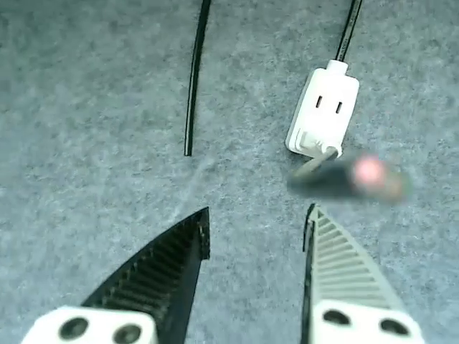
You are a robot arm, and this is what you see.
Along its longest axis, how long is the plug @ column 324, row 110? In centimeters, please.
5.6cm.

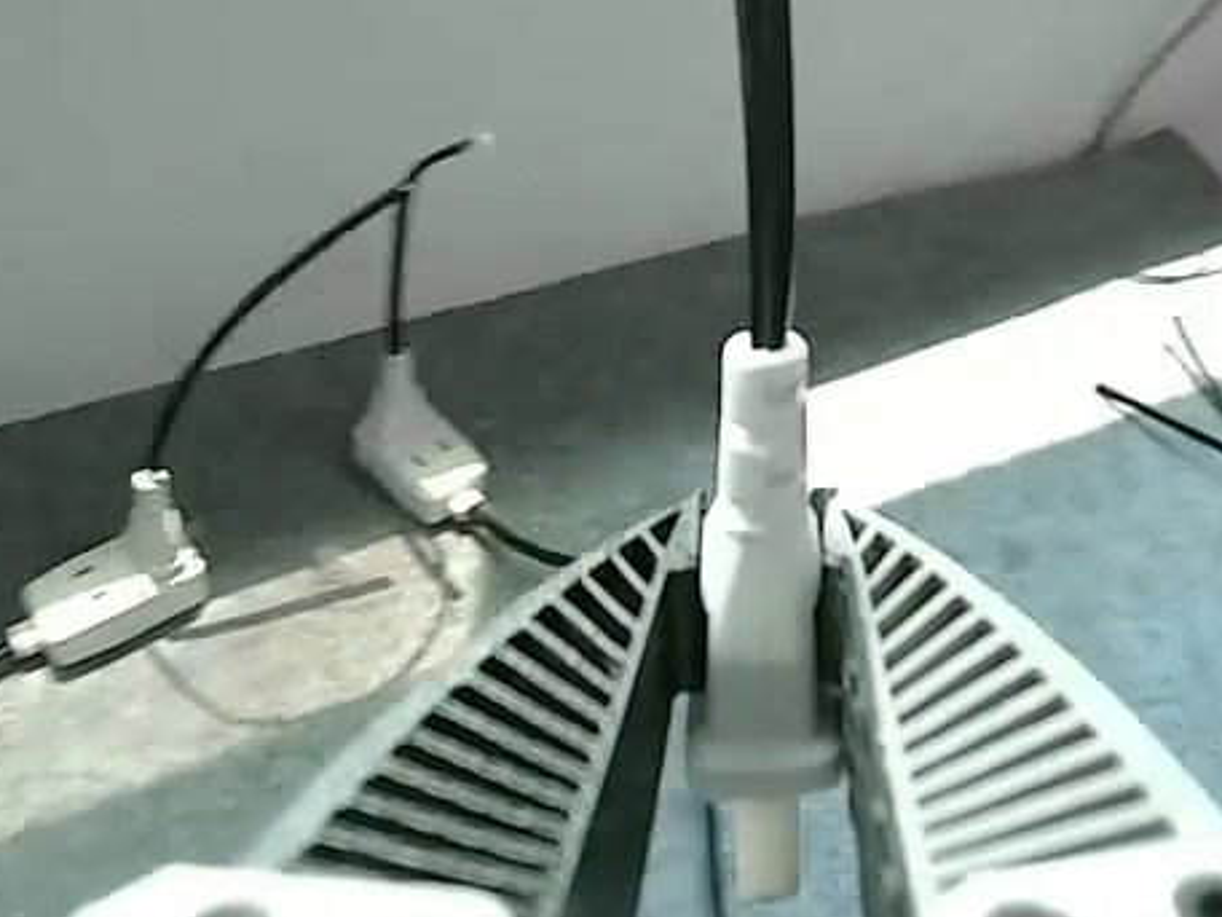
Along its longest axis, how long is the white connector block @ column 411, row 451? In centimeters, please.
6.4cm.

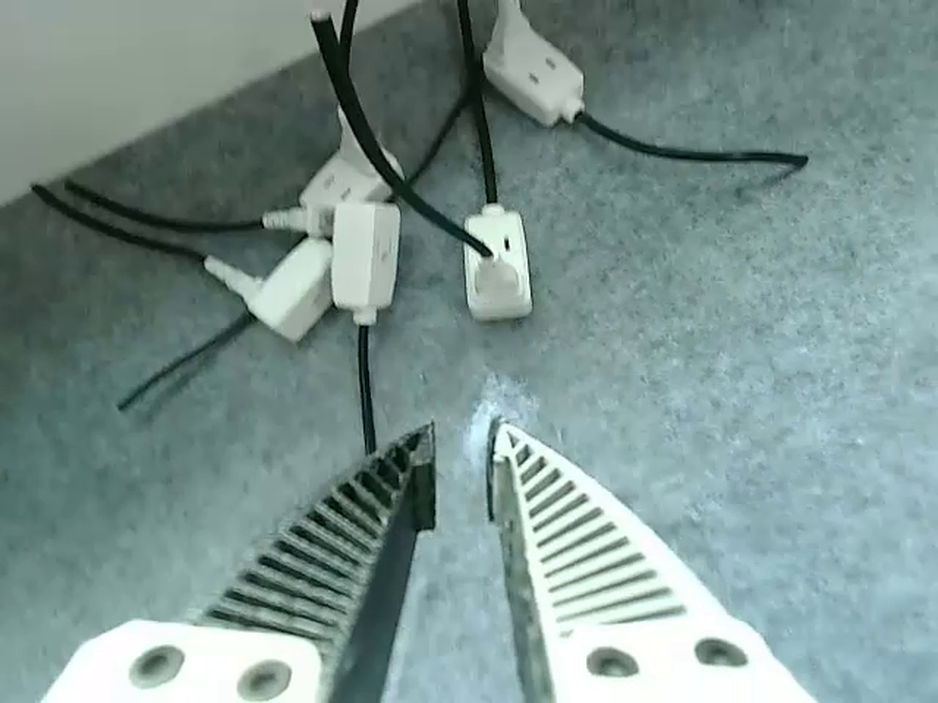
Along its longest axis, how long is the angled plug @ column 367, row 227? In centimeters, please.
5.6cm.

